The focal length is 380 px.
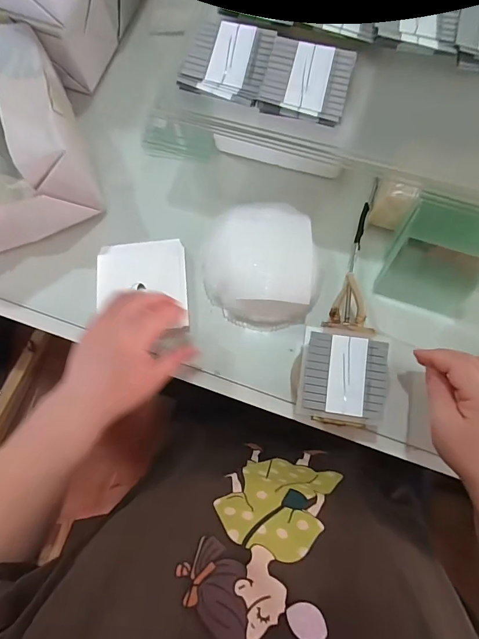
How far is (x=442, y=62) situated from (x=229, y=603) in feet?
1.638

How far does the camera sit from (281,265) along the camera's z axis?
0.419 m

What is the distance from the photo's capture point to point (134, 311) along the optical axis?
348 mm

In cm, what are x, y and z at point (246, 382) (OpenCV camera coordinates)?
(0.8, 7.0, 42.2)

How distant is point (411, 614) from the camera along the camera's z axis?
0.233 meters

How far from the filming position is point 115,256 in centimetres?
44.7

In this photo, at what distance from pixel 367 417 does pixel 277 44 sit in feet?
1.238

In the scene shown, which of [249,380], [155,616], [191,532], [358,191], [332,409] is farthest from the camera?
[358,191]

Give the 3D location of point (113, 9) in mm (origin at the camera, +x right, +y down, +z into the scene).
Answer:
(-174, -429, 523)

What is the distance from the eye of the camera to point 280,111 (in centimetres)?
35.7

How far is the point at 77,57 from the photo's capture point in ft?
1.586

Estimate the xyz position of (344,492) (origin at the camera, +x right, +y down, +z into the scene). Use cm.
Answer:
(9.9, 16.1, 35.4)

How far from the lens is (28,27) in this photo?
454mm

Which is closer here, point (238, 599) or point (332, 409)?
point (238, 599)

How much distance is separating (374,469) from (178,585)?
13.83 inches

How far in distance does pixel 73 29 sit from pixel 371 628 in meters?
0.647

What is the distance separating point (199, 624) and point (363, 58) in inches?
19.41

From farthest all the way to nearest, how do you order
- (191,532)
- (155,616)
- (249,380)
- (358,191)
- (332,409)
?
(358,191), (249,380), (332,409), (191,532), (155,616)

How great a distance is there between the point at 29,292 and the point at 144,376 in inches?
8.67

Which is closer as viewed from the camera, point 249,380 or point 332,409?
point 332,409

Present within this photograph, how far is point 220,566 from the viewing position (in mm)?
244

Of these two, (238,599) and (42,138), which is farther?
(42,138)

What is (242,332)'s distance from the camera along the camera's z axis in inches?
17.38
